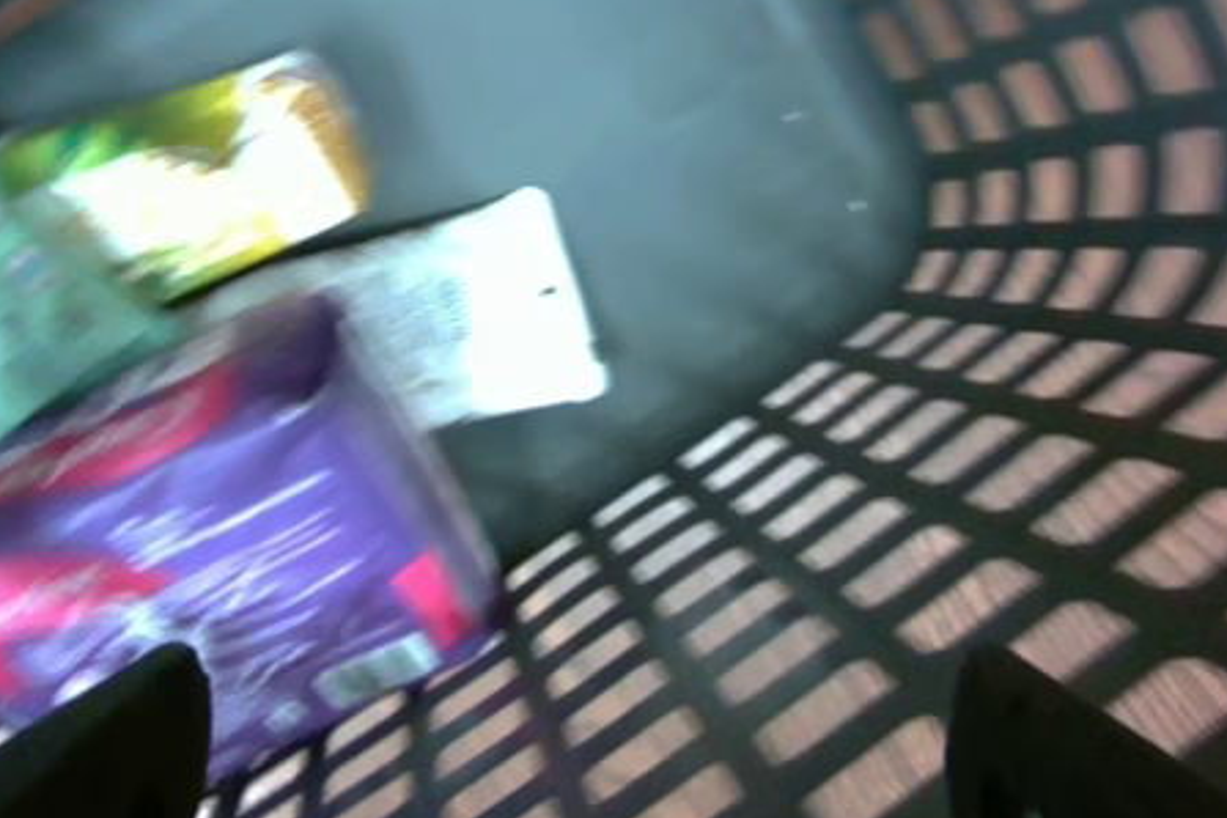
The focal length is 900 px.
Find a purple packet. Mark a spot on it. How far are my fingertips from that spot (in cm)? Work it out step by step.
Where the fingertips would meet: at (554, 694), depth ≈ 9.5 cm
Purple packet: at (220, 511), depth ≈ 21.4 cm
Ahead = object depth - fingertip depth = 21.4 - 9.5 = 11.9 cm
Right of the fingertips ≈ -8.1 cm
Down from the fingertips ≈ -0.2 cm
Total distance = √(ahead² + right² + down²) = √(11.9² + (-8.1)² + (-0.2)²) = 14.4 cm
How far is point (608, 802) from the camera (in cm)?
19.4
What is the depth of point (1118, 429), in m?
0.20
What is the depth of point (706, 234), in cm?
32.7
